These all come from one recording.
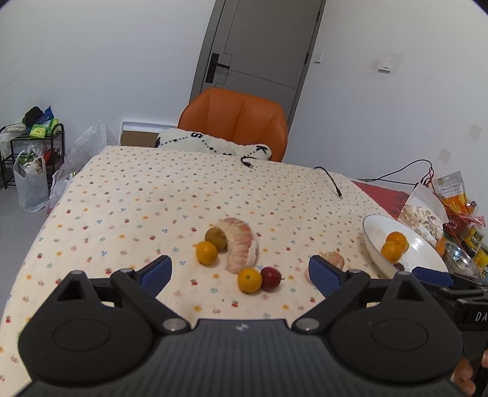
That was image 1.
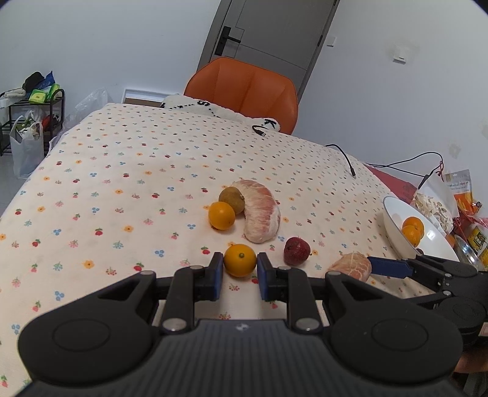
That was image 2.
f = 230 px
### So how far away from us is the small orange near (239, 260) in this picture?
about 155 millimetres

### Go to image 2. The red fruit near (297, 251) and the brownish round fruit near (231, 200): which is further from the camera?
the brownish round fruit

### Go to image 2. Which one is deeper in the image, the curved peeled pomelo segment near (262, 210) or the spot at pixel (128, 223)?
the curved peeled pomelo segment near (262, 210)

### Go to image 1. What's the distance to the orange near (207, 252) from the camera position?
about 237 millimetres

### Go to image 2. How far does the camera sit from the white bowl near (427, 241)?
about 329 millimetres

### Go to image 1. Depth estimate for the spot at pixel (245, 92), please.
about 1640 millimetres

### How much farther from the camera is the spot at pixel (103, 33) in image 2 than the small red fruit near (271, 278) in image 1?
794 millimetres

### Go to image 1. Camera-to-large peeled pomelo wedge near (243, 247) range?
about 261 millimetres

